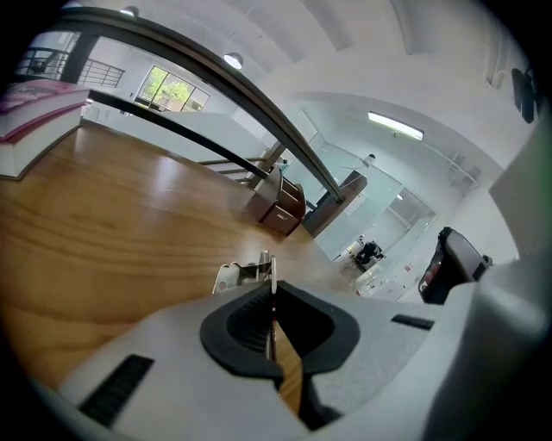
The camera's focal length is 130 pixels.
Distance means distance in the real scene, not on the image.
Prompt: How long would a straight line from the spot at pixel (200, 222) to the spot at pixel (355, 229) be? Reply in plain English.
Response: I'd say 3.18 m.

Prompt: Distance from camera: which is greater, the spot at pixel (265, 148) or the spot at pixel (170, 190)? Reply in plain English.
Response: The spot at pixel (265, 148), I'd say.

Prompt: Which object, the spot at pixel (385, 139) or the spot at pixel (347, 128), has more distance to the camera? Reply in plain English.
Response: The spot at pixel (347, 128), by depth.

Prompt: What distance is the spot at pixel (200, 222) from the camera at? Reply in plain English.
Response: I'd estimate 0.20 m.

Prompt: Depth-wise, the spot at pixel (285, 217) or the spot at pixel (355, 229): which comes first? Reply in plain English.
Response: Should be the spot at pixel (285, 217).

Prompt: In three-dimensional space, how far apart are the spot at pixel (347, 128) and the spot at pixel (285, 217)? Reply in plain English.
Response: Somewhere around 4.28 m.

